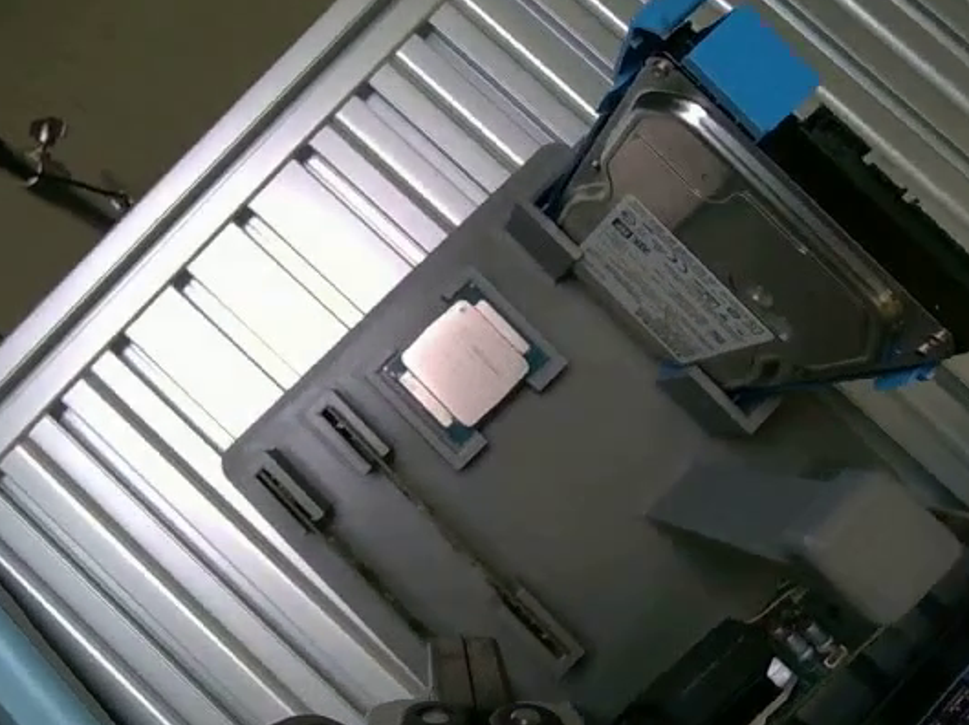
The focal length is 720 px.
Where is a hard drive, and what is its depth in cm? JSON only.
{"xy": [735, 277], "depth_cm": 20.5}
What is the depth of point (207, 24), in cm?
110.9
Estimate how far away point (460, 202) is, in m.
0.324
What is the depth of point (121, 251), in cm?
32.4
